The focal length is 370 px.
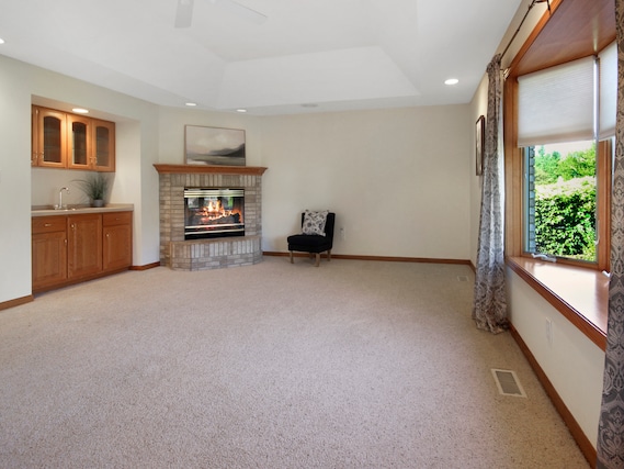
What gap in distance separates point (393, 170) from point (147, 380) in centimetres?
501

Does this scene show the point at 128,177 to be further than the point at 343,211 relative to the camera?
No

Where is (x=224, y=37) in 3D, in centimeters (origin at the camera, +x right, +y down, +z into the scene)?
(-104, -233, 448)

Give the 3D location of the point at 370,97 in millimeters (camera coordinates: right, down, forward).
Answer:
(832, -1955, 5307)

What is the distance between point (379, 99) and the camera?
212 inches

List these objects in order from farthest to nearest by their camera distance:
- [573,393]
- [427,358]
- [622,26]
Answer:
[427,358] → [573,393] → [622,26]

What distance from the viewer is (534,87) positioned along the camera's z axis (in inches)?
110

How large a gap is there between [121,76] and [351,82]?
287 cm

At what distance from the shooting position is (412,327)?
10.3 feet

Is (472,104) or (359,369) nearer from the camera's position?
(359,369)

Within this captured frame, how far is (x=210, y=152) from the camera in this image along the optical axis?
6.36 m

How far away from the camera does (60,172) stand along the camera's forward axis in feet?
16.6

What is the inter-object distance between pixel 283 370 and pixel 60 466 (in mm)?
1189

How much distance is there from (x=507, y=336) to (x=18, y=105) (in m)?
5.06

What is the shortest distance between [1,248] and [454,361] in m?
4.26

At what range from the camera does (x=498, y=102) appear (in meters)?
2.89

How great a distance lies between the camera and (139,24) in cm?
385

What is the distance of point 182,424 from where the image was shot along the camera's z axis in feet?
6.05

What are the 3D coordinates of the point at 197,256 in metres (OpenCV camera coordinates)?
(-1.73, 0.33, 5.76)

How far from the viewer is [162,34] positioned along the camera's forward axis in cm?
416

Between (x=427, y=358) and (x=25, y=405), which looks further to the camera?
(x=427, y=358)

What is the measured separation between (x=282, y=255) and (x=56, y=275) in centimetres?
346

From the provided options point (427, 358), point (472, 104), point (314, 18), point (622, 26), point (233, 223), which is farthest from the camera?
point (233, 223)
